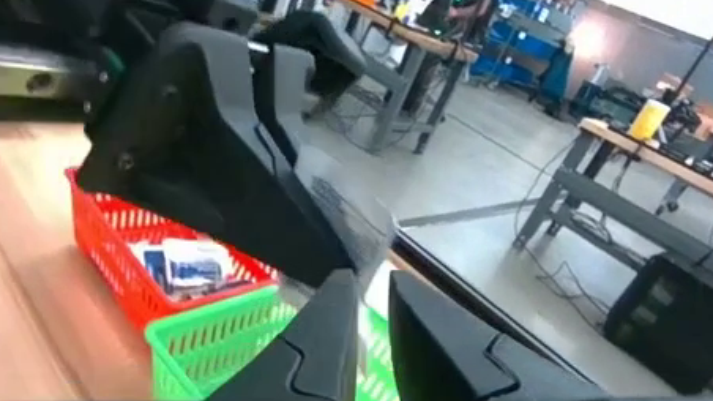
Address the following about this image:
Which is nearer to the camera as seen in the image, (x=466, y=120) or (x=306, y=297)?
(x=306, y=297)

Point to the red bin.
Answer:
(149, 267)

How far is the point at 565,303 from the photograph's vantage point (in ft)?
8.83

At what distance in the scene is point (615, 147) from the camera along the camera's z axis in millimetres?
2850

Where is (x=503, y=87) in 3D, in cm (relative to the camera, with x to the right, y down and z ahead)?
(153.3, -117.8, 544.0)

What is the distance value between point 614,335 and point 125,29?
283.0 centimetres

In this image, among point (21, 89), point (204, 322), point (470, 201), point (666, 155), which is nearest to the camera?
point (21, 89)

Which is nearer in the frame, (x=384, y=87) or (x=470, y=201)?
(x=470, y=201)

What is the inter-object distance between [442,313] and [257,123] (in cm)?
8.5

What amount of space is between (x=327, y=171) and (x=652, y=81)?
541.9cm

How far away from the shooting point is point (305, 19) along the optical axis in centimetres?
20.7

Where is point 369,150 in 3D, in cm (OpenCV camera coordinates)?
(8.8, -34.4, 357.5)

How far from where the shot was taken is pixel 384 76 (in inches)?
137.41

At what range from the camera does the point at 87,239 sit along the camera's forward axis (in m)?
0.35

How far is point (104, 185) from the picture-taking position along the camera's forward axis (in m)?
0.14

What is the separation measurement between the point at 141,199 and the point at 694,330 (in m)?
2.71

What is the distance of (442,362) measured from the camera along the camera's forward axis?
2.88 inches

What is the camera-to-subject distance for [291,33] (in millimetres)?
207
